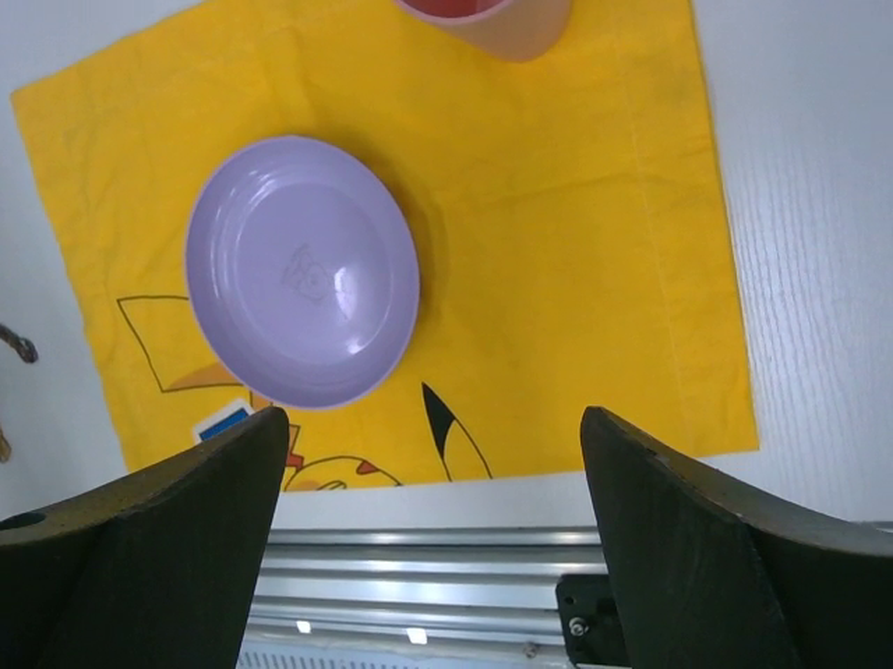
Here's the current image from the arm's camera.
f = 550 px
After going 10 inches forward, am I still short of the pink cup? (Y/N)
Answer: N
Operator check: the plate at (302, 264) left or right of TCP?
Answer: left
Is the pink cup located at the right of the gripper, in this picture? (Y/N)
Answer: Y
What's the distance to the plate from the camera position? Measure in inches.
Answer: ~16.4 inches
